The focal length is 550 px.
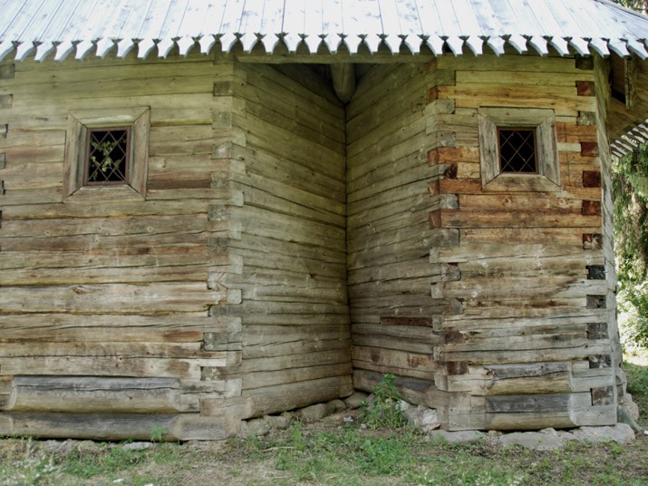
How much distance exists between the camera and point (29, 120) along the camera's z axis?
644 centimetres

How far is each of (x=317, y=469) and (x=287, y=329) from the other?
1944mm

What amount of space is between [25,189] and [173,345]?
2.52m

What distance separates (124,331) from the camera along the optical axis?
19.6ft

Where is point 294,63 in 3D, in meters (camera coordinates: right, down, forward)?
(-0.40, -2.38, 7.27)

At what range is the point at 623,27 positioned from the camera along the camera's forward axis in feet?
20.1

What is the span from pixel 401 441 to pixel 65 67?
5740 millimetres

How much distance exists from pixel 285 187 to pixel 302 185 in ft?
1.07

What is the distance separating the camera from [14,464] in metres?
5.30

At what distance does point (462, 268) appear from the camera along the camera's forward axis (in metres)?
6.09

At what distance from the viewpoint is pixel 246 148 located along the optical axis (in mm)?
6406

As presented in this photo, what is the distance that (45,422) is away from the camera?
592cm

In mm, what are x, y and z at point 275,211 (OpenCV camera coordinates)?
(-590, -385, 6733)

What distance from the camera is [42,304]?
6.10 metres

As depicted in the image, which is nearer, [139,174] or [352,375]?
[139,174]

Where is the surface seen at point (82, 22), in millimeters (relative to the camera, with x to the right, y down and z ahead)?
(-2672, -2438, 6078)

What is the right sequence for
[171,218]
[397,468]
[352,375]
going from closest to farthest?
1. [397,468]
2. [171,218]
3. [352,375]

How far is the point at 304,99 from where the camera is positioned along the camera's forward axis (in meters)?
7.40

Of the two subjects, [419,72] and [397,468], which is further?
[419,72]

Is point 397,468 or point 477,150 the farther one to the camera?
point 477,150

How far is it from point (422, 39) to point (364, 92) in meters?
2.07

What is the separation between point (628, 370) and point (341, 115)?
767cm

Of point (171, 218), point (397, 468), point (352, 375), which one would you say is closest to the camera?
point (397, 468)
